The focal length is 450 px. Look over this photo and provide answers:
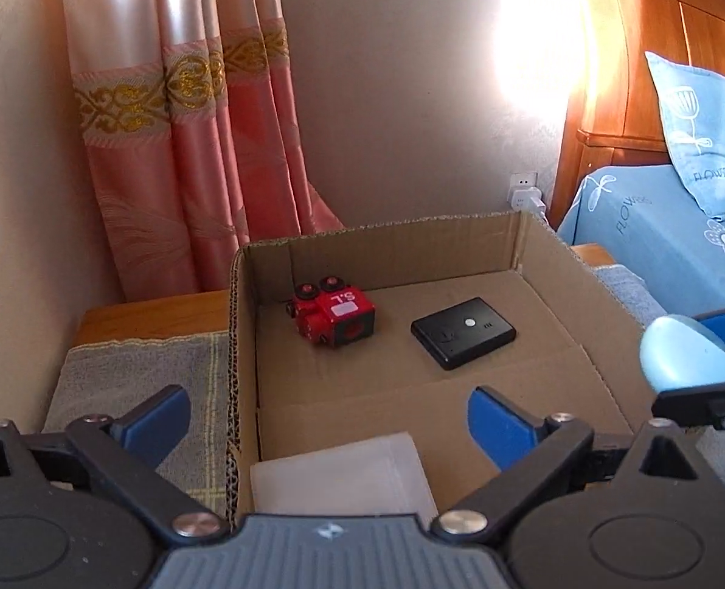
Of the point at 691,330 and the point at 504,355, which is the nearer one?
the point at 691,330

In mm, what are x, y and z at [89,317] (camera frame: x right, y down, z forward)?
(-258, 24, 375)

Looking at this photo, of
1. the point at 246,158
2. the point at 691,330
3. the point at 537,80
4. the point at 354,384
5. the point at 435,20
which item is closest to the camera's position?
the point at 691,330

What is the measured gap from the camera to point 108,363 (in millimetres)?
320

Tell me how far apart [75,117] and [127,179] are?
9.9cm

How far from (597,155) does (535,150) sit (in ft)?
0.709

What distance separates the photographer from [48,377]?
313 mm

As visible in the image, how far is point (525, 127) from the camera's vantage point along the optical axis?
3.522ft

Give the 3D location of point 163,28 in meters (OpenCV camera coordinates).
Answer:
(-0.177, -0.243, 0.333)

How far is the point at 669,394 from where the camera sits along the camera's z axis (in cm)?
14.9

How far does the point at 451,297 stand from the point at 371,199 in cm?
75.1

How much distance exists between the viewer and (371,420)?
0.909 feet

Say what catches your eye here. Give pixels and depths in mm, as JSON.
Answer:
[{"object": "cardboard box", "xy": [571, 264], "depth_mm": 323}, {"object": "white jar", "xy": [341, 474], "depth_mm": 205}]

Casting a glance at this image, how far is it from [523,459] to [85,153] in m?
0.501

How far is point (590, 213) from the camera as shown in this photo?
3.093 ft

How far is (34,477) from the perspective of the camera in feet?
0.198

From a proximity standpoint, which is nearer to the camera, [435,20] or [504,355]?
[504,355]

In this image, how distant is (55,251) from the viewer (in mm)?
351
